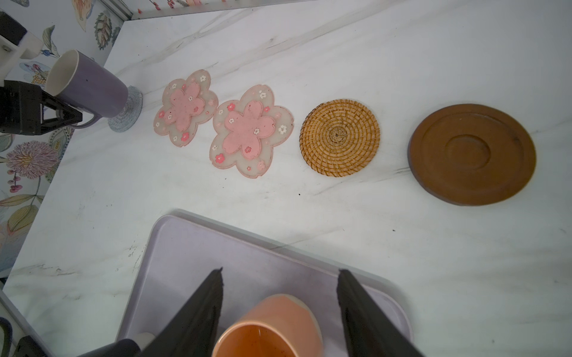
Prompt: Point to a lavender cup.
Response: column 90, row 87

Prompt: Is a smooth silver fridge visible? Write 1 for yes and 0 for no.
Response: 0

